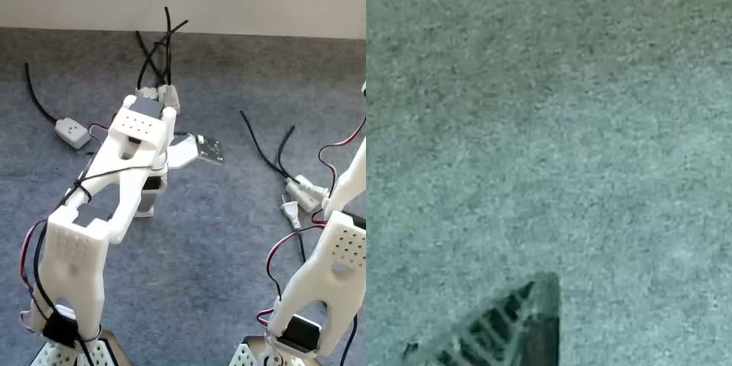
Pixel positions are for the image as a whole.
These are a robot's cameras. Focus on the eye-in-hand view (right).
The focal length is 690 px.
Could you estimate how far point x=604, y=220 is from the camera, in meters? approx. 0.326 meters
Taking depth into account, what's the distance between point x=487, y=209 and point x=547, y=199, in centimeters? approx. 2.8 centimeters
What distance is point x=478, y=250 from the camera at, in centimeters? approx. 32.3 centimeters
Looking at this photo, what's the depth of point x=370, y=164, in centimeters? approx. 34.4 centimeters
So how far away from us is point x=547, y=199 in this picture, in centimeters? approx. 33.1 centimeters
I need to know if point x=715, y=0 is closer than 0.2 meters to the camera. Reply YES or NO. NO
